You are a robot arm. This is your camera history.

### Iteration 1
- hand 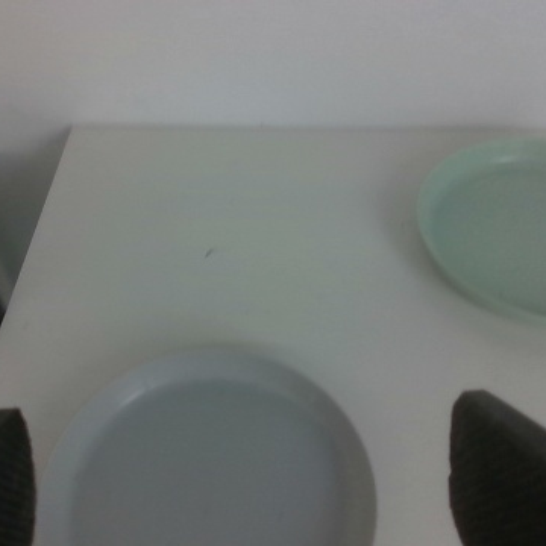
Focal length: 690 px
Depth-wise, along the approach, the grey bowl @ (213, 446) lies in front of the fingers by 25.7 cm.

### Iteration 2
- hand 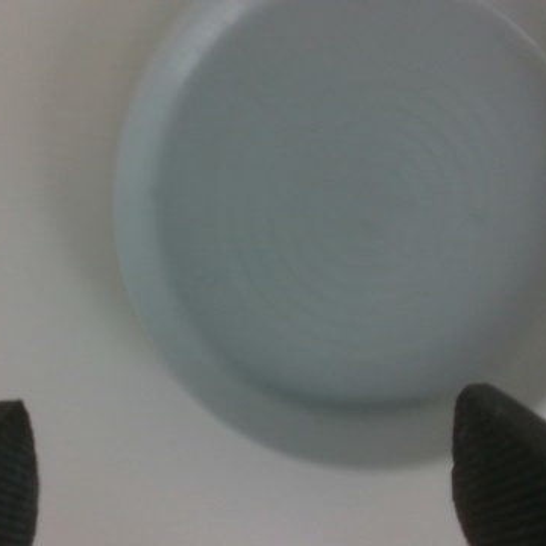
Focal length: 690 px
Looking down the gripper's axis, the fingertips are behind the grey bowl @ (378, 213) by 14.6 cm.
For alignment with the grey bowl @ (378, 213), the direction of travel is right.

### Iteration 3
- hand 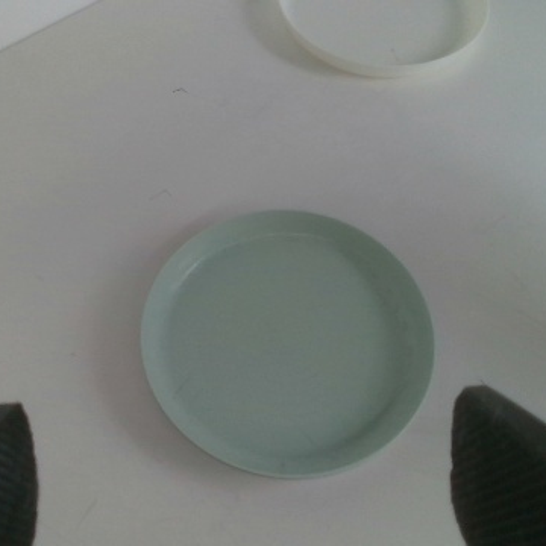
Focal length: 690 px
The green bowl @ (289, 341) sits 46.7 cm from the camera.

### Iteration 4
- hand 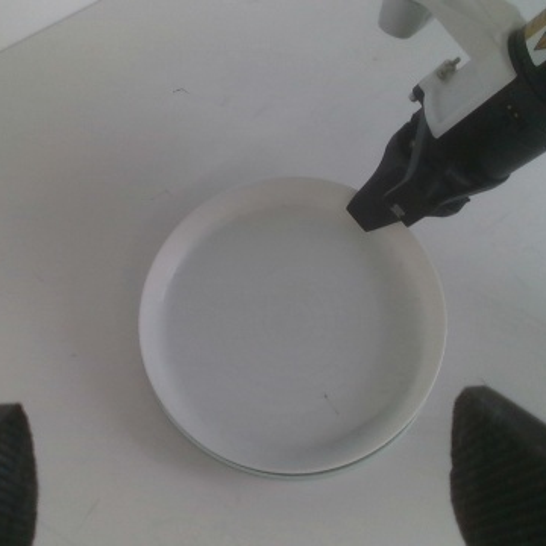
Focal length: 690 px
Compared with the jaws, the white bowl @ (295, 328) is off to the right.
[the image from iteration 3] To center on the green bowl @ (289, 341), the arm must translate right.
